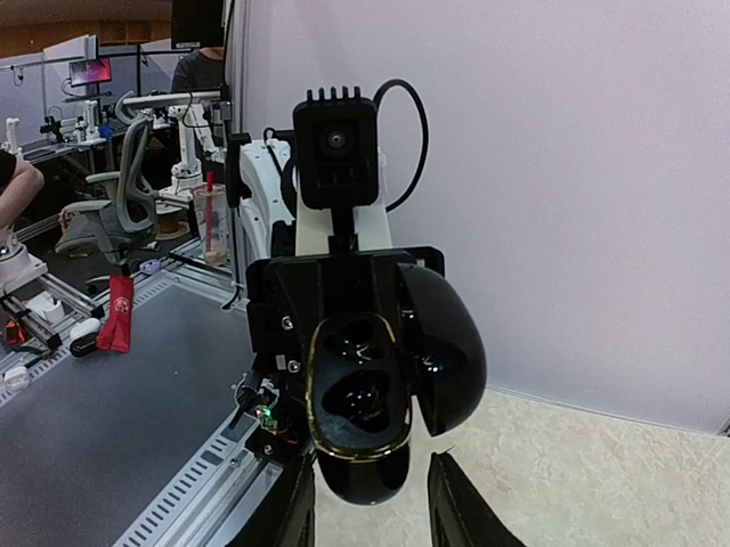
* **the spot at pixel (572, 459) camera range:** 0.451 meters
* **the spot at pixel (638, 514) camera range:** 0.356 meters
* **the spot at pixel (53, 131) camera range:** 2.359 meters
* **the spot at pixel (90, 16) camera range:** 2.726 meters
* **the spot at pixel (205, 447) camera range:** 0.438 meters
